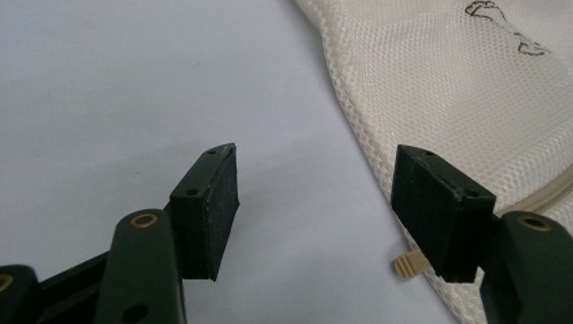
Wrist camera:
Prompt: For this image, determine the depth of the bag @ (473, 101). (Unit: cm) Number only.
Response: 20.5

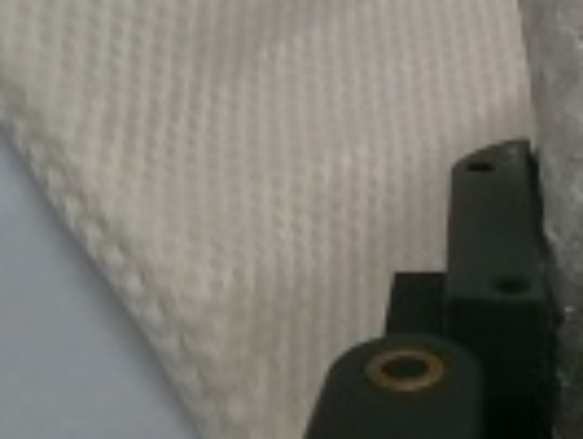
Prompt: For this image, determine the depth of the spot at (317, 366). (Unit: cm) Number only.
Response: 17.6

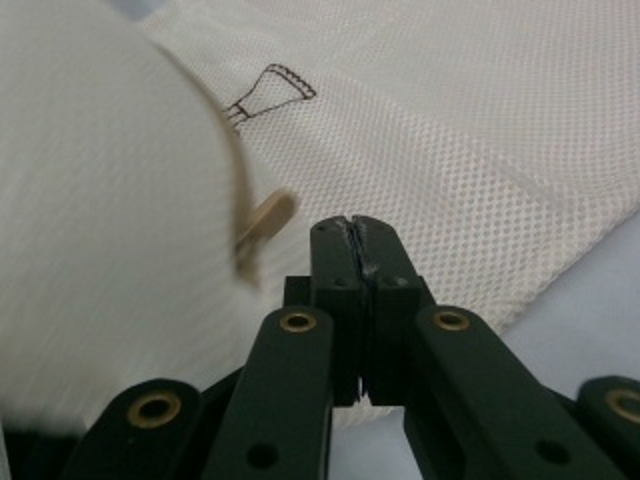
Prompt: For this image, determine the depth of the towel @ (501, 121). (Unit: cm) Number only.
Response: 22.0

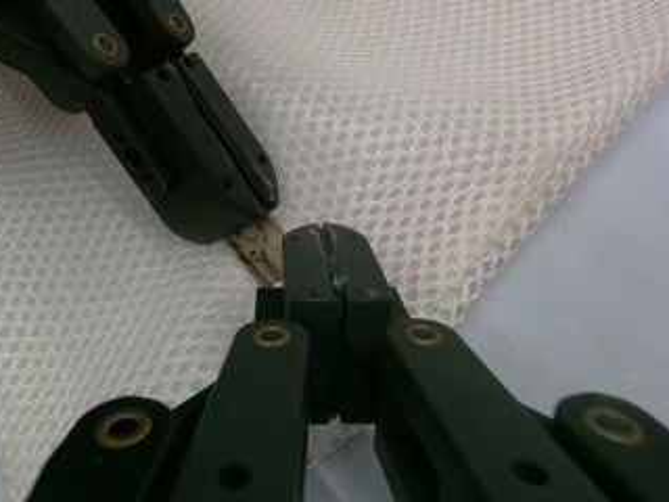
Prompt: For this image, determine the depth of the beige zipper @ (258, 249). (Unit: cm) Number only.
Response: 10.5

